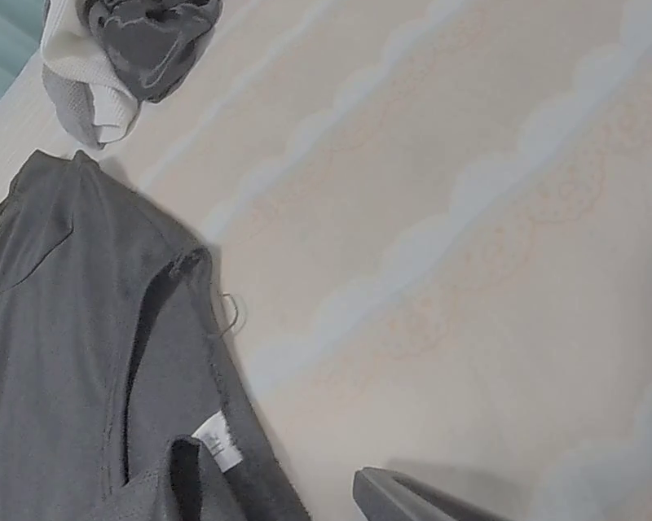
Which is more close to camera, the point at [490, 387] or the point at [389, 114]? The point at [490, 387]
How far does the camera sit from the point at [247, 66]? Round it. 24 cm
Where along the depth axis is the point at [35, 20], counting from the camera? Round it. 111 cm
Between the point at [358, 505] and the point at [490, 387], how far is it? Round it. 4 cm
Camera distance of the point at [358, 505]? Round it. 10 cm
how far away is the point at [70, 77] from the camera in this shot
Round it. 26 cm
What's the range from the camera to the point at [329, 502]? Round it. 11 cm
